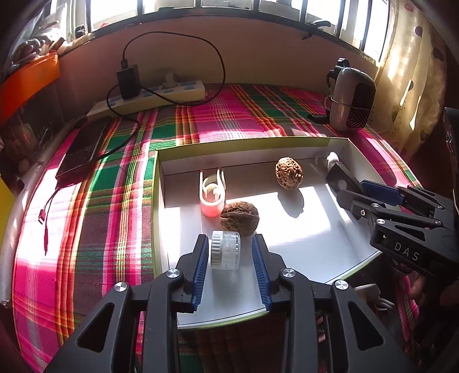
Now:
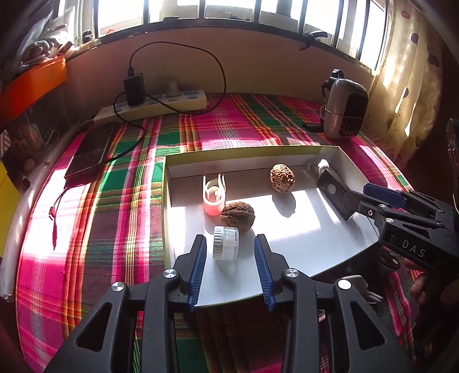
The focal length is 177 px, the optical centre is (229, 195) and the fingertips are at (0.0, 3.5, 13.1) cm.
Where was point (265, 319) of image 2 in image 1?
[270, 333]
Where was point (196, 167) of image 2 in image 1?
[192, 162]
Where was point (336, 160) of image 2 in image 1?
[346, 153]
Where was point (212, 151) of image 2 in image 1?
[210, 144]
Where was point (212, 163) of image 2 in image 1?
[210, 158]
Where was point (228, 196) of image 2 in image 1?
[228, 195]
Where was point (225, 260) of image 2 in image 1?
[225, 269]
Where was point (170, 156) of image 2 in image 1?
[164, 150]
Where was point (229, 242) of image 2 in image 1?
[229, 250]
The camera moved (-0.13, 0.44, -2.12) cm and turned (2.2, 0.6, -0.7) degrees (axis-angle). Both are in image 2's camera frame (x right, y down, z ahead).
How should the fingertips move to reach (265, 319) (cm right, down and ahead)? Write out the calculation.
In image 1: (270, 333)
Lens distortion: too large to triangulate
Depth ~ 11.4 cm
Right of the camera ~ 2.9 cm
Down from the camera ~ 9.9 cm
From the fingertips = (right, down, depth) - fingertips = (2.9, 9.9, 11.4) - (0.0, 3.5, 13.1) = (2.9, 6.4, -1.7) cm
If I closed now, would that point be between the fingertips? no
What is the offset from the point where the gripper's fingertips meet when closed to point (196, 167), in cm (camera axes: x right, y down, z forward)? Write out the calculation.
In image 1: (192, 162)
Lens distortion: small
With the camera's turn undone = (192, 162) rotated by (-2.2, -0.6, 0.7) degrees = (191, 168)
Parallax in x = 191 - 196 = -5 px, too small to triangulate
Depth ~ 19.6 cm
Right of the camera = (x - centre x) * depth / focal length = (196 - 229) * 19.6 / 177 = -3.7 cm
Down from the camera = (y - centre y) * depth / focal length = (167 - 195) * 19.6 / 177 = -3.1 cm
From the fingertips = (right, down, depth) - fingertips = (-3.7, -3.1, 19.6) - (0.0, 3.5, 13.1) = (-3.7, -6.6, 6.5) cm
If I closed now, would that point be between the fingertips? no
